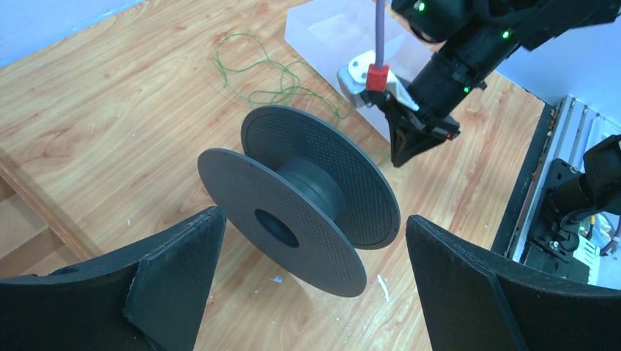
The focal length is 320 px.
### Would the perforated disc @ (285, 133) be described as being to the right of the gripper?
nope

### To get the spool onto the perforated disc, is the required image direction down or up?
up

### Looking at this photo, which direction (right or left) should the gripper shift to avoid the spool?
right

